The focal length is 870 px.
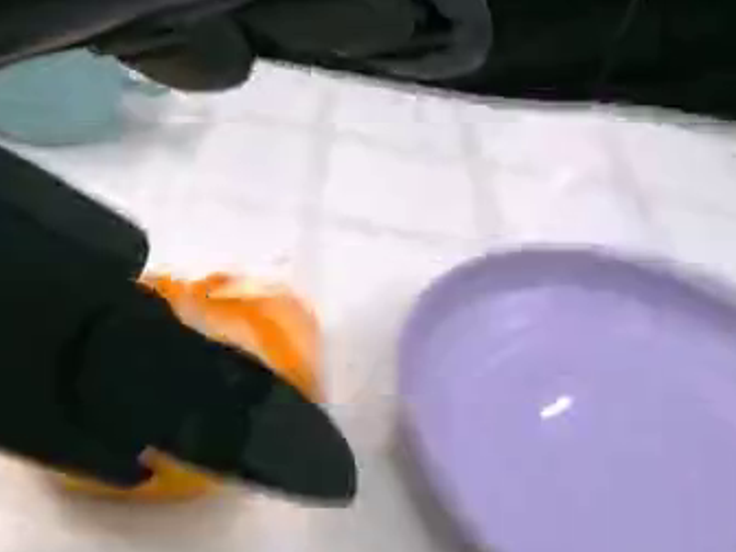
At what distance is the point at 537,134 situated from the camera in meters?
0.548

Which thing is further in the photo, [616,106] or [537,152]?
[616,106]

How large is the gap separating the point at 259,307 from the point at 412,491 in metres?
0.079

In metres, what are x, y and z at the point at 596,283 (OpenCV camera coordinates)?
(0.099, 0.003, 0.381)

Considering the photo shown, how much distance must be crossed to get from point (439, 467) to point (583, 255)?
0.450 feet

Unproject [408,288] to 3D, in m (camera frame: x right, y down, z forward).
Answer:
(0.017, 0.005, 0.384)

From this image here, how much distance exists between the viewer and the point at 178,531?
0.258m

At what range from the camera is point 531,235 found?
444mm

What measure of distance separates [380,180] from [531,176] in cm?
9.8

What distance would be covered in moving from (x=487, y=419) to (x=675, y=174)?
29.3cm

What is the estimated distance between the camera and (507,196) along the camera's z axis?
0.475 m

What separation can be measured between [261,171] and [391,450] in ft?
0.607

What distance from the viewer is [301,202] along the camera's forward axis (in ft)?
1.381

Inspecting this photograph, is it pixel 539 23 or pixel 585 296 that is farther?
pixel 539 23

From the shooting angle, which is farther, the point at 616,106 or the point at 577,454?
the point at 616,106

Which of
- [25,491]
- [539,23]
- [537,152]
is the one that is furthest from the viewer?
[539,23]

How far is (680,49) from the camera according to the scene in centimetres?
78.7

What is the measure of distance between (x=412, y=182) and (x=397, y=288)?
9.9cm

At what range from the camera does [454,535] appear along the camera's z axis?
0.281 meters

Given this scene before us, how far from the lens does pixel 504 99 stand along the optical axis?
78.8 cm

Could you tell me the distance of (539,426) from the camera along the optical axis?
1.071 feet

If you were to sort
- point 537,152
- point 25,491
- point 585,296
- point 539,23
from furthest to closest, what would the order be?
point 539,23 → point 537,152 → point 585,296 → point 25,491

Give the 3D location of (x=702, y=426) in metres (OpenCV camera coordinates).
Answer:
(0.128, 0.057, 0.345)
